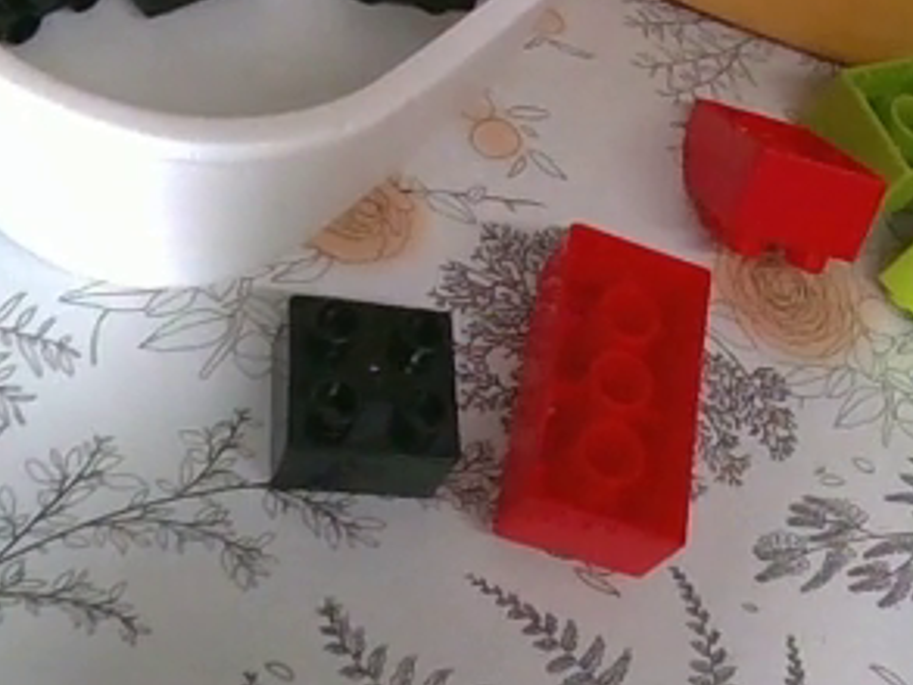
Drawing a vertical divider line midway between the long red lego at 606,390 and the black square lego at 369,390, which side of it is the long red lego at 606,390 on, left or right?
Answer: Right
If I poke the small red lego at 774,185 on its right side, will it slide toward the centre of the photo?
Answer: Yes
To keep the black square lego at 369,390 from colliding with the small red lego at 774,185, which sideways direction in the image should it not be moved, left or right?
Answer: Right
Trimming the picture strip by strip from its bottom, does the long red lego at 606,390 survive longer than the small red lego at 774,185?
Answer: No
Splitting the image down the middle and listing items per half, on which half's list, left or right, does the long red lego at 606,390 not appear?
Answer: Left
